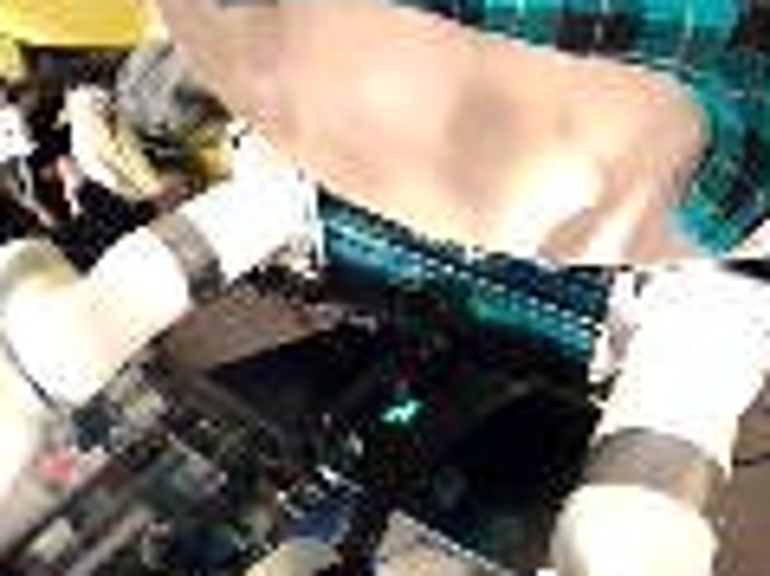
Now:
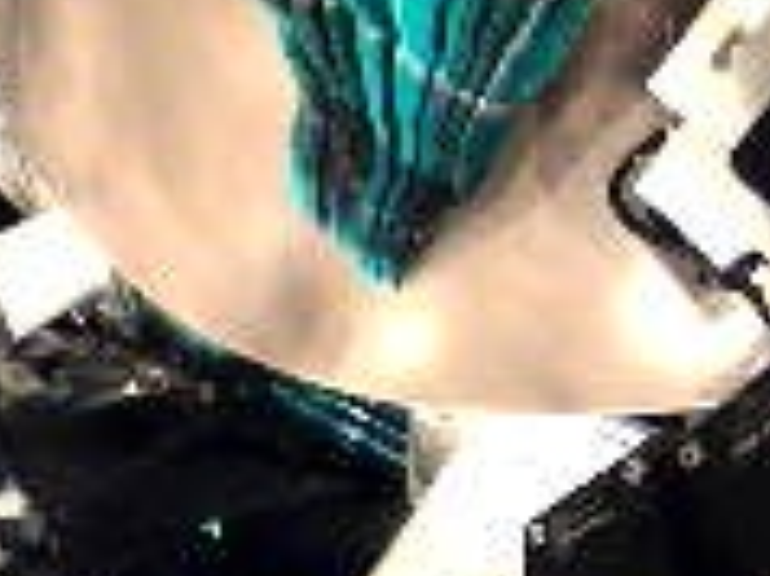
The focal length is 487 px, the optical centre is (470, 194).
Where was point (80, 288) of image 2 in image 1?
[283, 232]
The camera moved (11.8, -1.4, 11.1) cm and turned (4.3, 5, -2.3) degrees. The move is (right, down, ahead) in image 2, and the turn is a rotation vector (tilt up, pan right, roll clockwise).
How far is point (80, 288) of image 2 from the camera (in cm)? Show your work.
In image 1: (283, 232)
Lens distortion: too large to triangulate
Estimated depth ~ 38.1 cm
